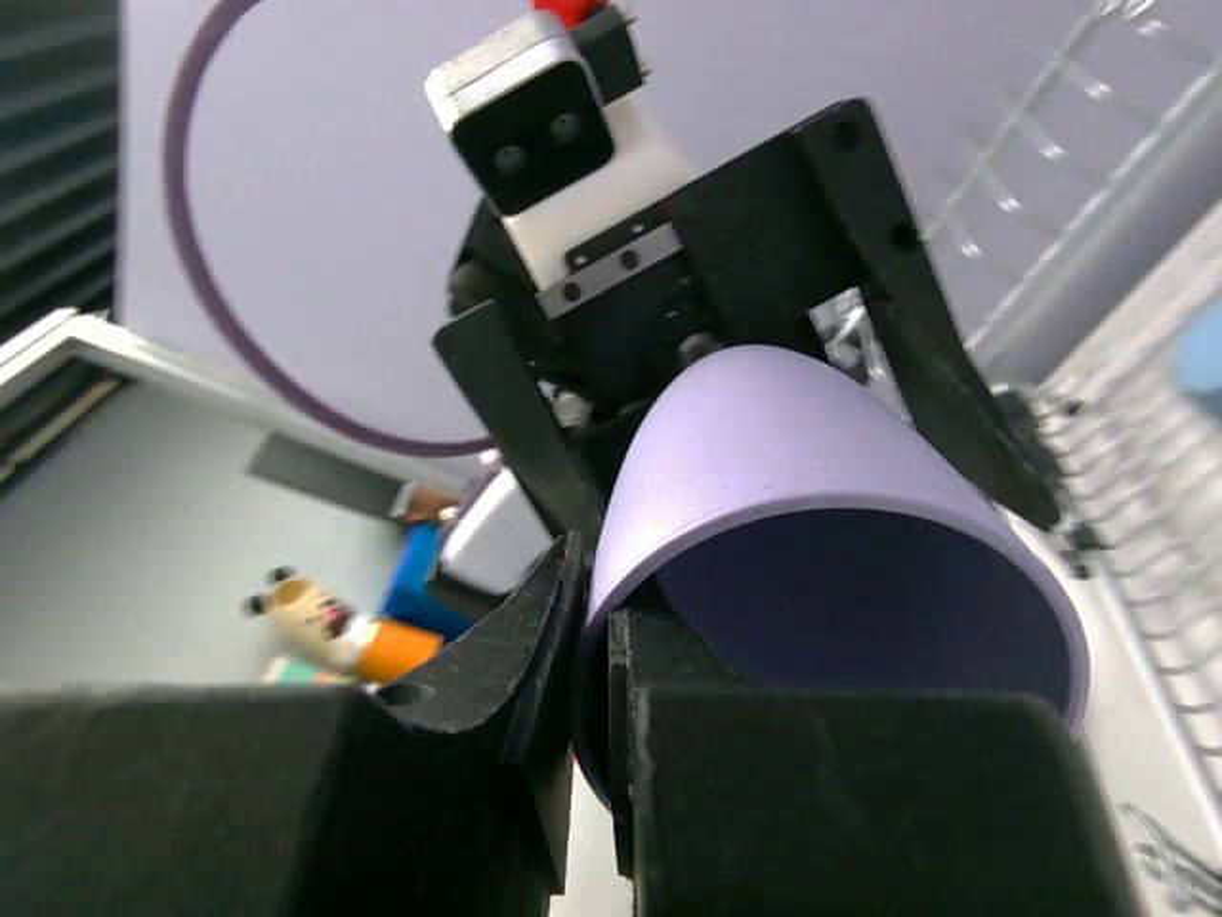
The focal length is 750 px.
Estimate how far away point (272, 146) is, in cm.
66.4
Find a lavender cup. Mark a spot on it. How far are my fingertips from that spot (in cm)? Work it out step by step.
Where the fingertips would meet: pixel (598, 547), depth ≈ 14.9 cm
Lavender cup: pixel (804, 530), depth ≈ 18.7 cm
Ahead = object depth − fingertip depth = 18.7 − 14.9 = 3.8 cm
Right of the fingertips ≈ 5.0 cm
Down from the fingertips ≈ 0.0 cm
Total distance = √(ahead² + right² + down²) = √(3.8² + 5.0² + 0.0²) = 6.3 cm
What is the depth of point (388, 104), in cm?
62.8
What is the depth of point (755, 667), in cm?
16.2
